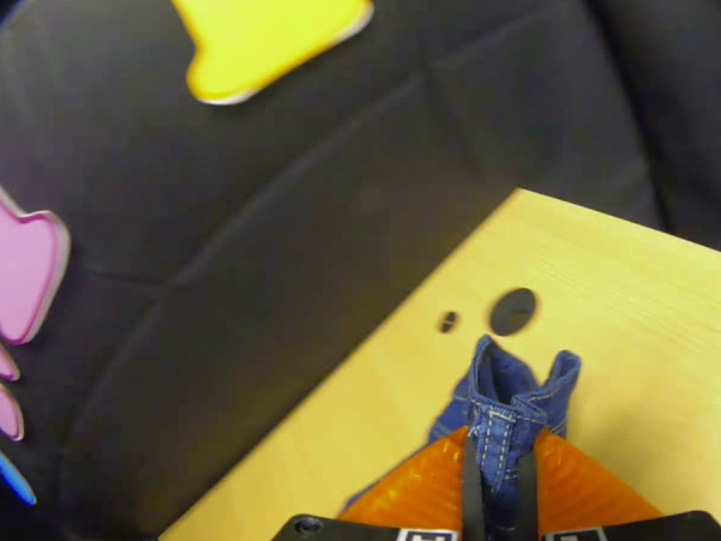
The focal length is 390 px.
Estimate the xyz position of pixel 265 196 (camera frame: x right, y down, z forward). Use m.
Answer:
(-0.096, -0.079, 0.363)

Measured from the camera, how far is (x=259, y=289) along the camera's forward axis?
411 mm

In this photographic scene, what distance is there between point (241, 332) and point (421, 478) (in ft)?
1.190

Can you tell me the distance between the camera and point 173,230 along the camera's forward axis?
34.4cm

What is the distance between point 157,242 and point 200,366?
0.173 meters

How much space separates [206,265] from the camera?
1.226 feet

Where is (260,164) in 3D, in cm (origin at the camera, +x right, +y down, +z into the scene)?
(-10.1, -11.0, 35.1)

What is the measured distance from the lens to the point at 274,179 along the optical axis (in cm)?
35.8

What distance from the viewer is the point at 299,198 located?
37.4 cm

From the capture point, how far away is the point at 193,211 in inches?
13.61

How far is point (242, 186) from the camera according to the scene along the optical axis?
354mm

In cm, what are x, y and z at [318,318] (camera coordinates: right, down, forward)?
(-5.2, 6.4, 45.7)

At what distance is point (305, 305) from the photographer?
44.2 cm

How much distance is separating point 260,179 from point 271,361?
0.247 metres

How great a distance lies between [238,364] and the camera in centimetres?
44.6
